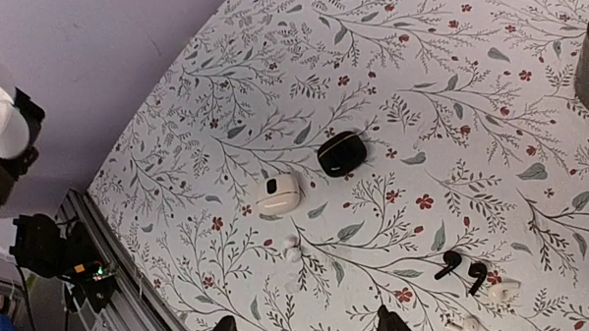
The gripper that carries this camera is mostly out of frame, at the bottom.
### Determine if the end effector, advanced 35 cm along its pointing direction, would still be short of the charging case @ 277,192.
A) Yes
B) No
B) No

### Give the distance from the end effector fingertips to the white earbud @ 500,293.
A) 23.9 cm
B) 11.6 cm
C) 49.4 cm
A) 23.9 cm

### How big is the sideways gap from the hand to the charging case @ 277,192, and which way?
A) right 3.0 cm
B) left 3.0 cm
B) left 3.0 cm

